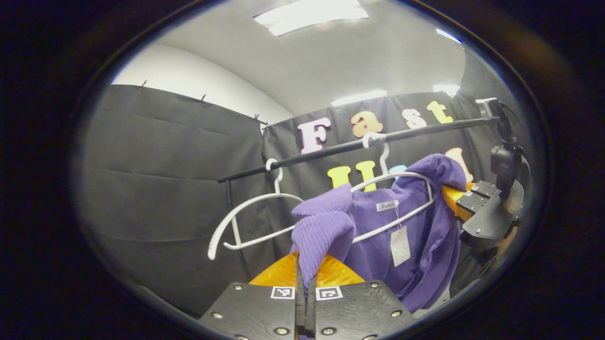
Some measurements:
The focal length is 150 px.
Find the distance between the purple ribbed jacket at (372, 261) and the camera. (Unit: cm)
=> Approximately 17.6 cm
The spot at (270, 186) or the black rail at (354, 145), farther from camera?
=> The spot at (270, 186)
Judging from the image, how far is the purple ribbed jacket at (372, 261) from the black rail at (354, 145)? (Unit: cm)
=> Approximately 24.2 cm
Could you check which is nearer to the camera, the spot at (257, 160) or the spot at (177, 182)?
=> The spot at (177, 182)
Give me the depth of the spot at (339, 216). (Unit: cm)
=> Approximately 13.4 cm
What depth would a depth sensor at the camera report for the spot at (345, 126)? (Unit: cm)
=> Approximately 104.9 cm
I'm checking: the spot at (267, 177) further than 200 cm from the camera?
=> No
How much distance lies between the spot at (345, 126) and the spot at (177, 182), point to point? (Unit: cm)
=> Approximately 119.5 cm
